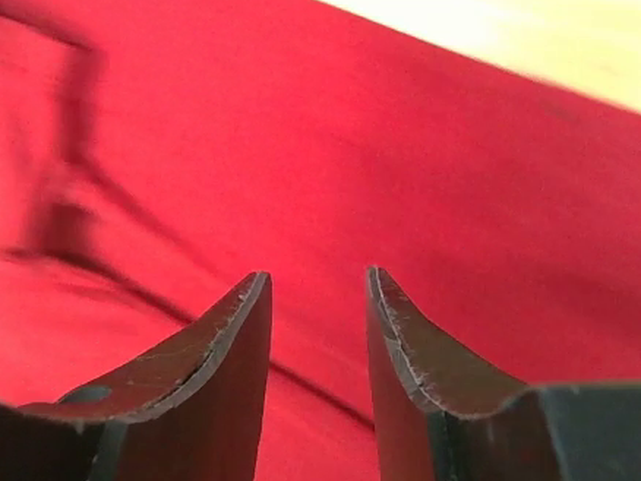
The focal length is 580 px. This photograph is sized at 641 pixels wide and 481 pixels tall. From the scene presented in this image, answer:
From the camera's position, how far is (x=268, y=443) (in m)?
0.255

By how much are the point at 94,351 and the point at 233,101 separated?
0.151 m

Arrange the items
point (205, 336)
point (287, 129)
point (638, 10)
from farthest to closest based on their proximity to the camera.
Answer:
point (287, 129) → point (638, 10) → point (205, 336)

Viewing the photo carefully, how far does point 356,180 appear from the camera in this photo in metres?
0.214

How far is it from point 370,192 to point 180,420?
154 millimetres

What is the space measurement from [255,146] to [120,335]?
12.1cm

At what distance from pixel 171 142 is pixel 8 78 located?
106 millimetres

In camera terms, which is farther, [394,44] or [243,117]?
[243,117]

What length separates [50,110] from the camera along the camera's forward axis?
0.892ft

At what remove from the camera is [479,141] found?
19.1cm

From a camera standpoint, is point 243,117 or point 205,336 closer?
point 205,336

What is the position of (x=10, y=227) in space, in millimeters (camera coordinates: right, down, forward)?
(-163, -7, 307)

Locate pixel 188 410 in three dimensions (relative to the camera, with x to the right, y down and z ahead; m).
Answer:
(-0.016, 0.020, 0.071)

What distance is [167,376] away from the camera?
0.083 m

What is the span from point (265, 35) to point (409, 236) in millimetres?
95

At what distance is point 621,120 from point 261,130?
5.09 inches

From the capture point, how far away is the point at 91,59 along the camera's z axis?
0.258 metres

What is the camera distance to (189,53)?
0.238m

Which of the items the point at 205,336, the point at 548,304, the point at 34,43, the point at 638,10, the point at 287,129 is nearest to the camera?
the point at 205,336

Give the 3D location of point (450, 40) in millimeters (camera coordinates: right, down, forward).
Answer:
(44, -69, 193)

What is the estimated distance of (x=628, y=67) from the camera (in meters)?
0.171

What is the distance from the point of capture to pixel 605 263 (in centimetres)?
18.0

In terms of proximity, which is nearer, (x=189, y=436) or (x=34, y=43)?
(x=189, y=436)
